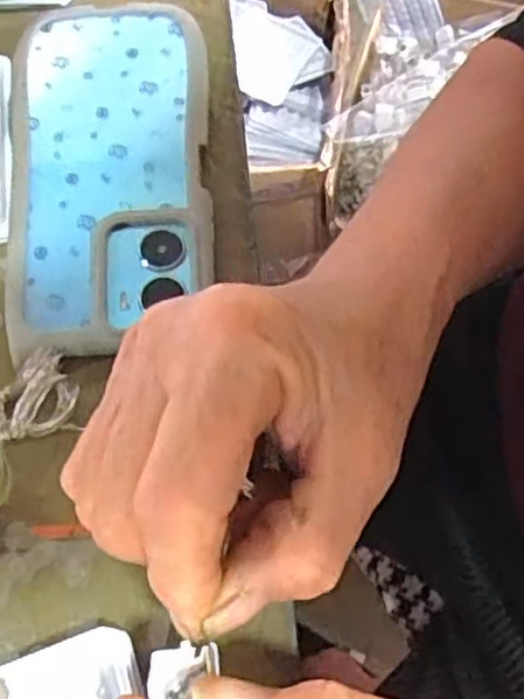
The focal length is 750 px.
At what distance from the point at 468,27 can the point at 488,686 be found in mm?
718

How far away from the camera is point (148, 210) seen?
1.037 ft

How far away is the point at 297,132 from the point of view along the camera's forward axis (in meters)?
0.88

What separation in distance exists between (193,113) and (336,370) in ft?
0.62

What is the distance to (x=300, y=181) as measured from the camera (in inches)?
31.59

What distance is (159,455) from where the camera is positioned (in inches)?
6.62

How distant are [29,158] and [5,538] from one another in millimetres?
157

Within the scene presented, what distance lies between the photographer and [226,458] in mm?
169

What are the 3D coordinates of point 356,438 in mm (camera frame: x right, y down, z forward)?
(24, 22, 189)

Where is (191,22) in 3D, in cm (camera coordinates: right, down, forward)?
(-3.3, -15.4, 35.1)

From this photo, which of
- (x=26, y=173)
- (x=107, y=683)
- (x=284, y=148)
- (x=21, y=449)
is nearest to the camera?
(x=107, y=683)

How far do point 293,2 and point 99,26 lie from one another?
655mm

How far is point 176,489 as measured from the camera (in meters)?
0.17

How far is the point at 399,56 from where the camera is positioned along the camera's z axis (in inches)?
33.87

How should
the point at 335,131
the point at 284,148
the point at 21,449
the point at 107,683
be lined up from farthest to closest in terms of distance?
the point at 284,148
the point at 335,131
the point at 21,449
the point at 107,683

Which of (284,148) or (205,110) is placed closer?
(205,110)

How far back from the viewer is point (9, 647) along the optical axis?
27.1 cm

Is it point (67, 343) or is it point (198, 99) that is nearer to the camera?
point (67, 343)

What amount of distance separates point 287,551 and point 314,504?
0.041 feet

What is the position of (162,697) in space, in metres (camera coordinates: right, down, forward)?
(-0.025, 0.087, 0.194)

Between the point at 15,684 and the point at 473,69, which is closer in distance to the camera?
the point at 15,684

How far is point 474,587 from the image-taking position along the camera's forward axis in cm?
40.0

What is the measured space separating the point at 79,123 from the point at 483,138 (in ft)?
0.57
